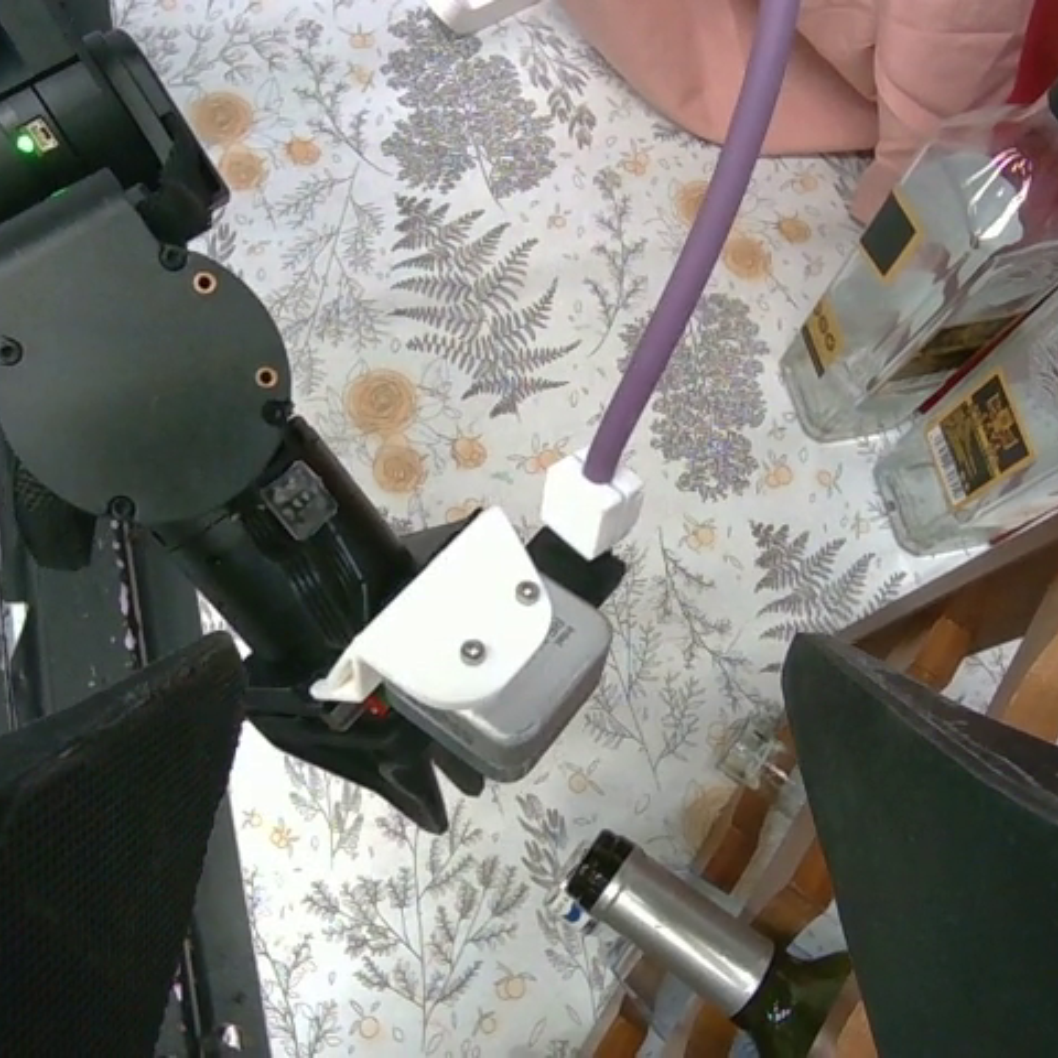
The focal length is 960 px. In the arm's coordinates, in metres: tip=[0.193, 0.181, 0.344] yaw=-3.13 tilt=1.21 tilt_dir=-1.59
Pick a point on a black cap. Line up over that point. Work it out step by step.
Black cap: at (600, 860)
Going straight down, the gripper lands at: (498, 714)
Error right in the picture ≈ 0.042 m
Error up in the picture ≈ -0.029 m
Picture right, in the arm's axes = (cos(yaw), sin(yaw)) = (cos(-3.13), sin(-3.13)) = (-1.000, -0.012)
Picture up, in the arm's axes = (-sin(yaw), cos(yaw)) = (0.012, -1.000)
Move = error right × picture right + error up × picture up = 0.042 × (-1.000, -0.012) + (-0.029) × (0.012, -1.000) = (-0.042, 0.028) m
Goal = tip + move = (0.193, 0.181) + (-0.042, 0.028) = (0.151, 0.209) m
Distance to move = √((-0.042)² + 0.028²) = 0.050 m
Lined up before moving (within 0.02 m)? 0.050 ≥ 0.02, so no
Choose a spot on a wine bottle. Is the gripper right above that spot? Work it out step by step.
Wine bottle: at (776, 990)
Going straight down, the gripper lands at: (498, 714)
Error right in the picture ≈ 0.097 m
Error up in the picture ≈ -0.069 m
Picture right, in the arm's axes = (cos(yaw), sin(yaw)) = (cos(-3.13), sin(-3.13)) = (-1.000, -0.012)
Picture up, in the arm's axes = (-sin(yaw), cos(yaw)) = (0.012, -1.000)
Move = error right × picture right + error up × picture up = 0.097 × (-1.000, -0.012) + (-0.069) × (0.012, -1.000) = (-0.098, 0.068) m
Goal = tip + move = (0.193, 0.181) + (-0.098, 0.068) = (0.095, 0.249) m
Distance to move = √((-0.098)² + 0.068²) = 0.119 m
Lined up (within 0.02 m)? 0.119 ≥ 0.02, so no
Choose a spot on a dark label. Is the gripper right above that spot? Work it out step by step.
Dark label: at (977, 435)
Going straight down, the gripper lands at: (498, 714)
Error right in the picture ≈ 0.229 m
Error up in the picture ≈ 0.157 m
Picture right, in the arm's axes = (cos(yaw), sin(yaw)) = (cos(-3.13), sin(-3.13)) = (-1.000, -0.012)
Picture up, in the arm's axes = (-sin(yaw), cos(yaw)) = (0.012, -1.000)
Move = error right × picture right + error up × picture up = 0.229 × (-1.000, -0.012) + 0.157 × (0.012, -1.000) = (-0.227, -0.160) m
Goal = tip + move = (0.193, 0.181) + (-0.227, -0.160) = (-0.034, 0.021) m
Distance to move = √((-0.227)² + (-0.160)²) = 0.278 m
Lined up (within 0.02 m)? 0.278 ≥ 0.02, so no
